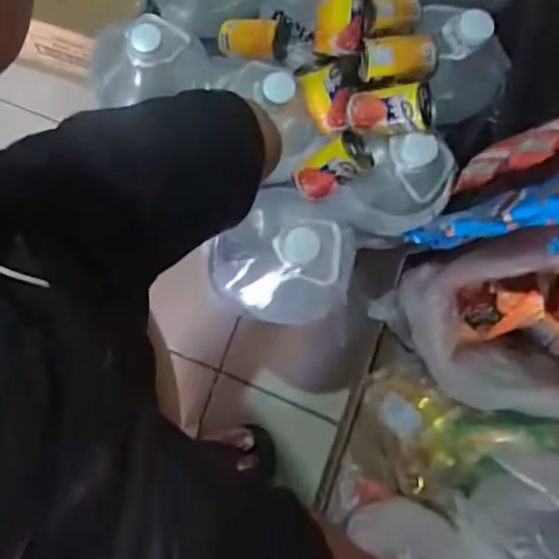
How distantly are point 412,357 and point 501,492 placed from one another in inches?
8.33

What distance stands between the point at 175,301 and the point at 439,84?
53.8cm

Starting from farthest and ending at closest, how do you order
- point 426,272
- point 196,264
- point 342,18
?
point 196,264
point 426,272
point 342,18

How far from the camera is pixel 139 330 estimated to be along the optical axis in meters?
0.505

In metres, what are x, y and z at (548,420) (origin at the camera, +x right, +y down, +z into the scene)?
(0.255, 0.126, 0.706)

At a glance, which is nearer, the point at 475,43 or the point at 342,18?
the point at 342,18

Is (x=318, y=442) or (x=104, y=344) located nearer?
(x=104, y=344)

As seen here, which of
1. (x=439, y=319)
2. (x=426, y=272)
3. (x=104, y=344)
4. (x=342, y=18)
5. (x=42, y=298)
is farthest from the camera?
(x=426, y=272)

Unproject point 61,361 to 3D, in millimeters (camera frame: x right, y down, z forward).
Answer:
(-153, 56, 415)

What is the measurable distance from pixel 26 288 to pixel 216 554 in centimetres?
27.6

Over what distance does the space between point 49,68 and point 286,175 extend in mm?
515

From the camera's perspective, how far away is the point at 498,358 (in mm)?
732

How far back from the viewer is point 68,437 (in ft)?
1.374

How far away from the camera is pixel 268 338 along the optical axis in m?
1.036

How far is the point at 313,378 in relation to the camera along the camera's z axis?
1.072 m

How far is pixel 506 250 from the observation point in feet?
2.160

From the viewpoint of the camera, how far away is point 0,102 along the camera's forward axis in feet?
3.309

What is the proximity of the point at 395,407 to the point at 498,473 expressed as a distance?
4.79 inches

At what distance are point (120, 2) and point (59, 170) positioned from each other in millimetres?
778

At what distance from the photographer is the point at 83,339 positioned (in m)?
0.436

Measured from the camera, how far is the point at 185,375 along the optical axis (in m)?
1.059

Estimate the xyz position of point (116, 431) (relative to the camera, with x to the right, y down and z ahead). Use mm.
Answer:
(-126, 111, 468)

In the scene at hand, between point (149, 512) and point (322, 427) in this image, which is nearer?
point (149, 512)
